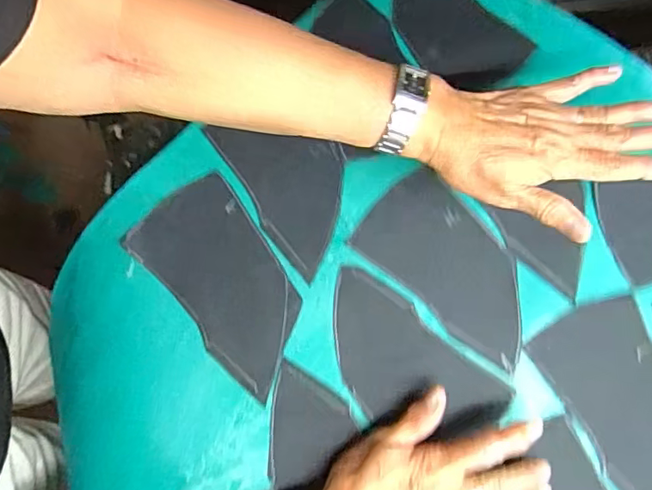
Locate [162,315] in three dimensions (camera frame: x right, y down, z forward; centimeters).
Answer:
(-13.4, 5.7, 43.8)

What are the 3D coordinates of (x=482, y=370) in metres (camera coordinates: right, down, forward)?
(0.121, 0.097, 0.415)

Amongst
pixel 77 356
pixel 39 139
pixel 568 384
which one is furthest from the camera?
pixel 39 139

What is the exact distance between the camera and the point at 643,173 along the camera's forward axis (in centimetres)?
34.4

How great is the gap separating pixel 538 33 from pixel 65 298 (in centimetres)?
47.3

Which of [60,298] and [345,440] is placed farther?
[60,298]

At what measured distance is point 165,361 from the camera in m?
0.436

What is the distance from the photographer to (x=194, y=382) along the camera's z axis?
429mm

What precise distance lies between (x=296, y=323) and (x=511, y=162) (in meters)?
0.207

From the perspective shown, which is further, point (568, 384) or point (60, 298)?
point (60, 298)

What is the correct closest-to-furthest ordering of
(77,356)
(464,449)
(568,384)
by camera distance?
1. (464,449)
2. (568,384)
3. (77,356)

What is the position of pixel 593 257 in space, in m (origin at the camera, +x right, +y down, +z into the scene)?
(0.212, 0.009, 0.415)

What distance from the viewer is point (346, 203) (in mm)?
438

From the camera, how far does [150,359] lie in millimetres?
439

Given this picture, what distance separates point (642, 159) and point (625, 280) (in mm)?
117

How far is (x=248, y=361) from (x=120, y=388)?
0.111m

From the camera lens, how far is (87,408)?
44.9cm

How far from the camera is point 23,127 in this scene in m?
1.254

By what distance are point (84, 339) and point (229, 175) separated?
186 millimetres

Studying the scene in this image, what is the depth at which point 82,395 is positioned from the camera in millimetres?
452

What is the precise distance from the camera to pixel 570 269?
41.9 cm

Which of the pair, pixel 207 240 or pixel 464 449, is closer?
pixel 464 449

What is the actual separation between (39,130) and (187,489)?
113.8 cm
